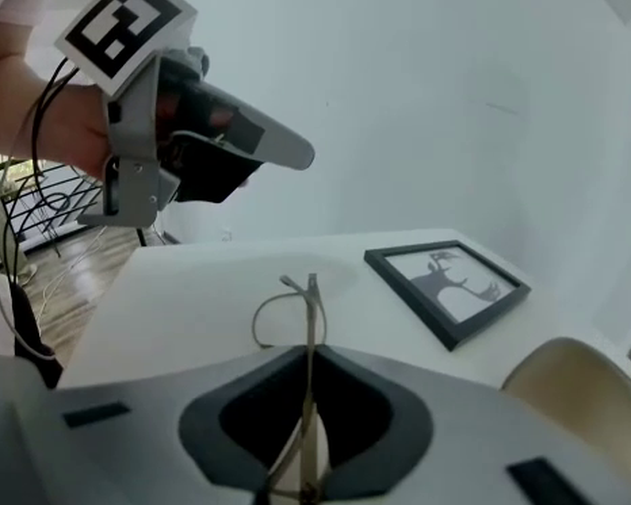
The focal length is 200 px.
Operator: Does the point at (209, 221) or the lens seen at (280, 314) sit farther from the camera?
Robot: That would be the point at (209, 221).
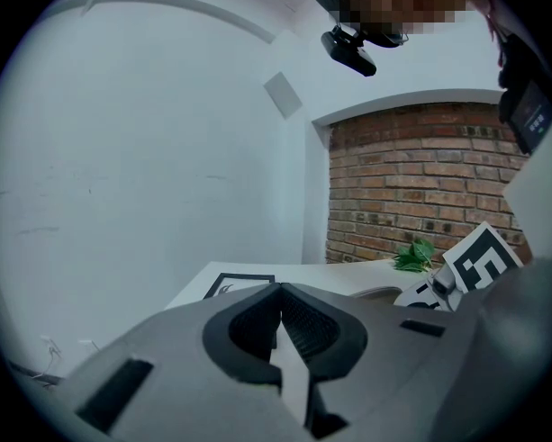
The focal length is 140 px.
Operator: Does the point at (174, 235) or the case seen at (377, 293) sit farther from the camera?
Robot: That would be the point at (174, 235).
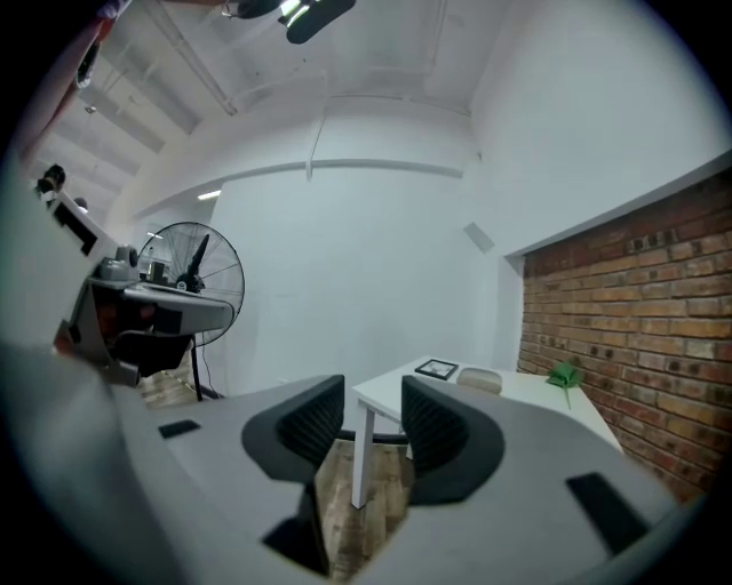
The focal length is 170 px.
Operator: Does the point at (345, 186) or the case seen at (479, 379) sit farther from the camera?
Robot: That would be the point at (345, 186).
